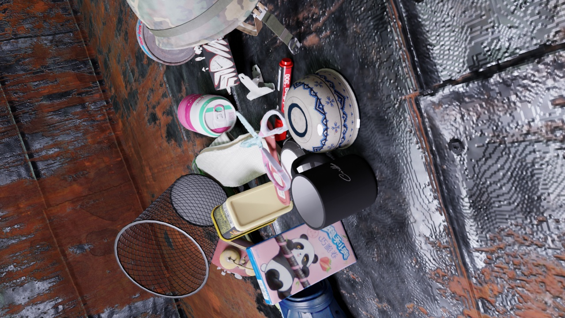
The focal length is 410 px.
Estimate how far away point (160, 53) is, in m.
0.857
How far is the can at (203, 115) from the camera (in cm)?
89.9
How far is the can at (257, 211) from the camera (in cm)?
77.7
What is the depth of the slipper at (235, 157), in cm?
82.0
